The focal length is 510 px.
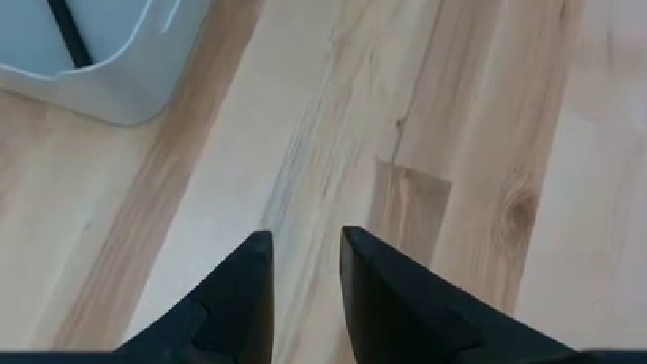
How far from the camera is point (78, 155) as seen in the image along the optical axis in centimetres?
26.9

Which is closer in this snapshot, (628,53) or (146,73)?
(146,73)

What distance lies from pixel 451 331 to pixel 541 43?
0.280 meters

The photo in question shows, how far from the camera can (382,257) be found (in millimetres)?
92

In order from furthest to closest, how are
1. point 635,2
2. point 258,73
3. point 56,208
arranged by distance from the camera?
point 635,2 → point 258,73 → point 56,208

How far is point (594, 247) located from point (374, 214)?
110mm

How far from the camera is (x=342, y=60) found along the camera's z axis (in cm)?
29.5

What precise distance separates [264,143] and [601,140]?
0.180 metres

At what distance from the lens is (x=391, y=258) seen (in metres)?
0.092

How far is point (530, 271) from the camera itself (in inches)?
10.64

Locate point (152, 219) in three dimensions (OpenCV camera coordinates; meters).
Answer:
(-0.090, 0.020, 0.263)

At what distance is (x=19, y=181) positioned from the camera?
26.3 centimetres

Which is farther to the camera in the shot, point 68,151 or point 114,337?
point 68,151

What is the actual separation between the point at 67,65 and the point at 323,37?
0.496 feet

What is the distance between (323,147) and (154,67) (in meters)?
0.099

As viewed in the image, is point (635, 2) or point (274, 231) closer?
point (274, 231)

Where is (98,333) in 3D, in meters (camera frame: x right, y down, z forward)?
(-0.112, 0.076, 0.246)

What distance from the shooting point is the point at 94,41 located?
0.939ft

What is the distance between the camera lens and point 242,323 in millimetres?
65

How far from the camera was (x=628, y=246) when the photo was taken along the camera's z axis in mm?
277

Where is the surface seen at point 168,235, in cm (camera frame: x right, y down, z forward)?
(-8.1, 2.8, 26.2)

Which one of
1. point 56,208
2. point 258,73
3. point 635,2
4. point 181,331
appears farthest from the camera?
point 635,2

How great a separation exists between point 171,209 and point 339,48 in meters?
0.132
